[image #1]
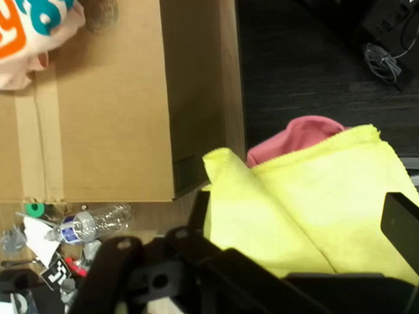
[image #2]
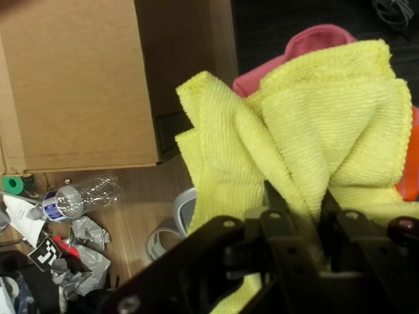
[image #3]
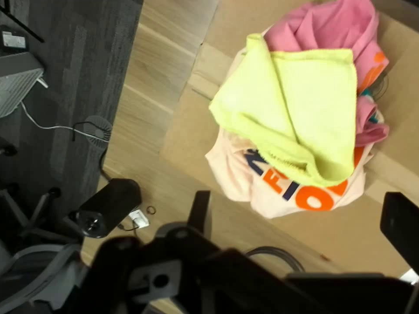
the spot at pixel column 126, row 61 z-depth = 170.3 centimeters
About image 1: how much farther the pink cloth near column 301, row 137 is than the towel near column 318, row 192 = 3.9 centimeters
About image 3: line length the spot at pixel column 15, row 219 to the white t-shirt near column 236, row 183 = 267.5 centimeters
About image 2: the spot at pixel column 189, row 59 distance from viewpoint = 42.2 centimeters
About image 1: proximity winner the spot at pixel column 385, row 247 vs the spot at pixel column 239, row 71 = the spot at pixel column 385, row 247
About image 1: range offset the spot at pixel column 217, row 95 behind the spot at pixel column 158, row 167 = 19.1 centimeters
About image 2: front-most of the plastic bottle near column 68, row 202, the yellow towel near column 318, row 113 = the yellow towel
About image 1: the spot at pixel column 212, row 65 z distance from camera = 56.3 centimeters
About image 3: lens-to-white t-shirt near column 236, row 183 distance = 52.7 centimeters
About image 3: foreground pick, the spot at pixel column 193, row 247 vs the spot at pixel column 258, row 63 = the spot at pixel column 193, row 247
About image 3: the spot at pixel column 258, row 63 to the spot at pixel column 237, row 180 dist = 21.7 centimeters
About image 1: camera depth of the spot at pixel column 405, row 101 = 115.4 centimeters
